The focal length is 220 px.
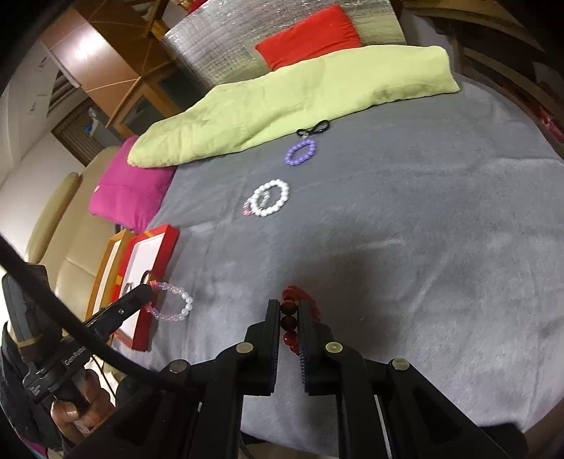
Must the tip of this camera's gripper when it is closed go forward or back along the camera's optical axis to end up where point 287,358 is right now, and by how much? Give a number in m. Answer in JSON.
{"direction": "forward", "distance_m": 0.065}

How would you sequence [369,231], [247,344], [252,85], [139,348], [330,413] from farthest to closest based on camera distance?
[252,85] > [139,348] > [369,231] > [330,413] > [247,344]

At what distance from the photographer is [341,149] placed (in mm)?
309

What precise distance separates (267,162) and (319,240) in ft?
0.74

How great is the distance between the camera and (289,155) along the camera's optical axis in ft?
1.15

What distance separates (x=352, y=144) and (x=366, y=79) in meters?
0.17

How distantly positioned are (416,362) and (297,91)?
0.50m

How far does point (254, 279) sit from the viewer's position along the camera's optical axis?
262 millimetres

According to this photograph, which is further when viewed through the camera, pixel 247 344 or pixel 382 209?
pixel 382 209

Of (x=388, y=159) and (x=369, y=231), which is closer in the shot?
(x=369, y=231)

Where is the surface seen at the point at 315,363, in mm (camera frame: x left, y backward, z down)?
(-11, -69, 40)

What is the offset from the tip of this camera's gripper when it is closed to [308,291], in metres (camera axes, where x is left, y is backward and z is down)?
(-0.022, -0.090, 0.007)

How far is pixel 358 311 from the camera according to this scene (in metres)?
0.18

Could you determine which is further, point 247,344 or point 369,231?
point 369,231

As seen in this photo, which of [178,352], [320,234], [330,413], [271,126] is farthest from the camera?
[271,126]

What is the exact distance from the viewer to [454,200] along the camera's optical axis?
18.2cm

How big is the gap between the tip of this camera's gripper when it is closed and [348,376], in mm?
73

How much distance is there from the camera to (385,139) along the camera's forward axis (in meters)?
0.28

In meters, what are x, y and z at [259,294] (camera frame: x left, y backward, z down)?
(0.030, -0.248, 0.053)

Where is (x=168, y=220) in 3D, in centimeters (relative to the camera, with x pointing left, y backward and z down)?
(29.7, -49.1, -7.2)

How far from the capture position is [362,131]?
30.9 cm

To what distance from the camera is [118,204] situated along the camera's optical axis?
0.54m

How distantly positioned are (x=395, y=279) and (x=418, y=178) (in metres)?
0.13

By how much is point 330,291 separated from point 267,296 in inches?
2.88

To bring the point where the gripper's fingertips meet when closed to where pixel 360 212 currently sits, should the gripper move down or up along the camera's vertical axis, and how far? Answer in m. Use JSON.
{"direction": "up", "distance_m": 0.079}

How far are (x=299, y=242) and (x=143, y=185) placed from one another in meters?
0.58

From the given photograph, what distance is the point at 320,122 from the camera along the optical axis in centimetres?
36.7
